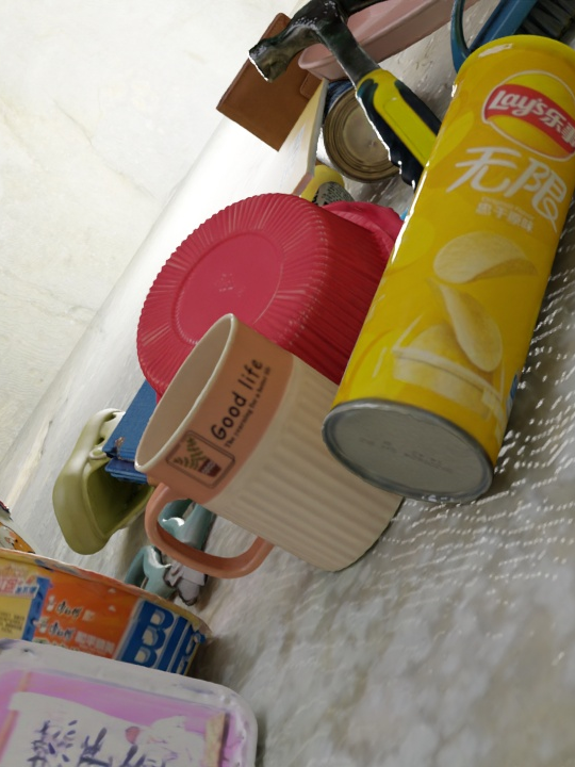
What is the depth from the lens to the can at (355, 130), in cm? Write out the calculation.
Opposite edges: (329, 82), (383, 181)
Real size across the view ≈ 8.8 cm
Size in pixels = √((383 − 329)² + (181 − 82)²) = 113 px
Focal length ≈ 980 px
Depth = focal length × real size / size in pixels = 980 × 8.8 / 113 = 76.3 cm
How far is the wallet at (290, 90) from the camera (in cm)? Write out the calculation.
Opposite edges: (288, 16), (223, 115)
Real size across the view ≈ 11.1 cm
Size in pixels = √((288 − 223)² + (115 − 16)²) = 118 px
Depth = focal length × real size / size in pixels = 980 × 11.1 / 118 = 92.2 cm
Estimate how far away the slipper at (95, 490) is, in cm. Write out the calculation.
Opposite edges: (100, 410), (100, 550)
Real size across the view ≈ 12.4 cm
Size in pixels = 550 − 410 = 140 px
Depth = focal length × real size / size in pixels = 980 × 12.4 / 140 = 86.8 cm
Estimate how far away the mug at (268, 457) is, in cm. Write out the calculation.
Opposite edges: (170, 382), (390, 523)
Real size across the view ≈ 12.4 cm
Size in pixels = √((390 − 170)² + (523 − 382)²) = 261 px
Depth = focal length × real size / size in pixels = 980 × 12.4 / 261 = 46.6 cm
